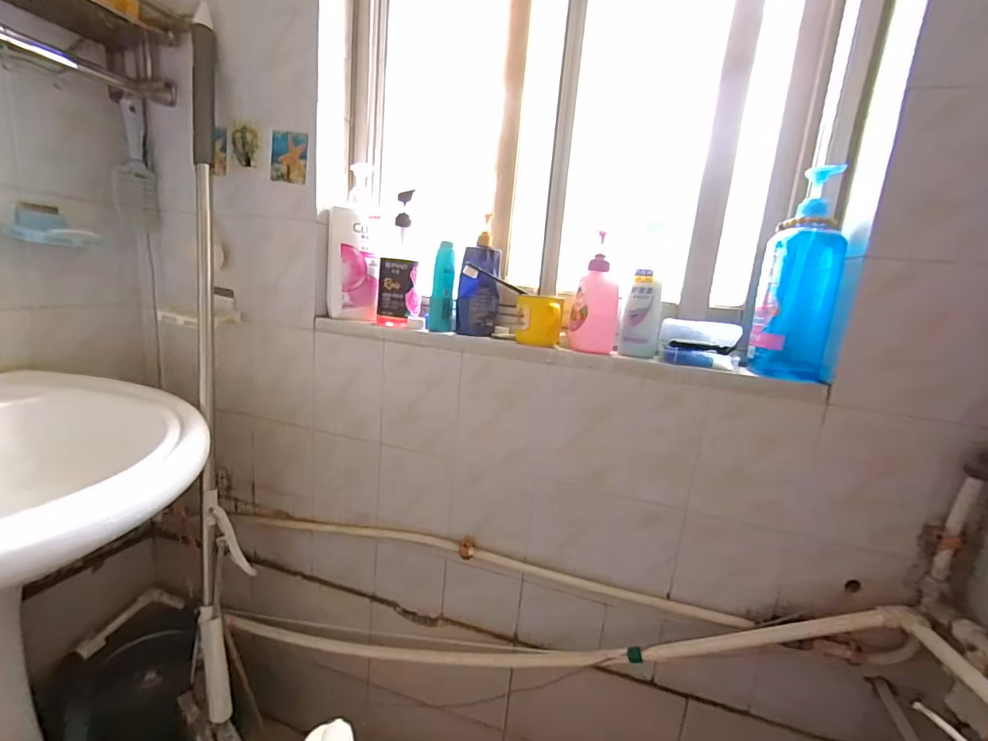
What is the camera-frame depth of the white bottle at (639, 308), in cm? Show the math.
Edge pixels: (645, 269), (636, 358)
Physical size across the line of sight ≈ 14.6 cm
Size in the image = sqrt((645 - 636)^2 + (358 - 269)^2) = 89 px
Focal length ≈ 450 px
Distance from the camera = focal length * physical size / size in the image = 450 * 14.6 / 89 = 73.8 cm
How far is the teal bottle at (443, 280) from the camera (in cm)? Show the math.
Edge pixels: (443, 241), (439, 332)
Physical size across the line of sight ≈ 16.5 cm
Size in the image = sqrt((443 - 439)^2 + (332 - 241)^2) = 91 px
Distance from the camera = focal length * physical size / size in the image = 450 * 16.5 / 91 = 81.6 cm
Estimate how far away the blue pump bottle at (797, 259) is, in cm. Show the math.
Edge pixels: (822, 165), (782, 380)
Physical size across the line of sight ≈ 31.1 cm
Size in the image = sqrt((822 - 782)^2 + (380 - 165)^2) = 219 px
Distance from the camera = focal length * physical size / size in the image = 450 * 31.1 / 219 = 63.9 cm
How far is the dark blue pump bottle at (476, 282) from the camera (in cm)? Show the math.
Edge pixels: (484, 231), (474, 336)
Physical size across the line of sight ≈ 19.5 cm
Size in the image = sqrt((484 - 474)^2 + (336 - 231)^2) = 105 px
Distance from the camera = focal length * physical size / size in the image = 450 * 19.5 / 105 = 83.6 cm
